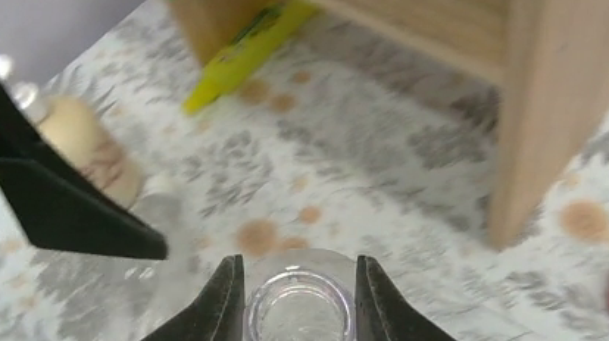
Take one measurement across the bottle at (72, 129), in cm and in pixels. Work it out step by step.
Physical size ≈ 15.3 cm
Endpoints: (30, 82), (136, 199)
Size in pixels = √((136 − 30)² + (199 − 82)²) = 158 px
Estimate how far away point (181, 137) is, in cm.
62.5
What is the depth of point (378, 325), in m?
0.097
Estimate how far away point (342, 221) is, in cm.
53.2
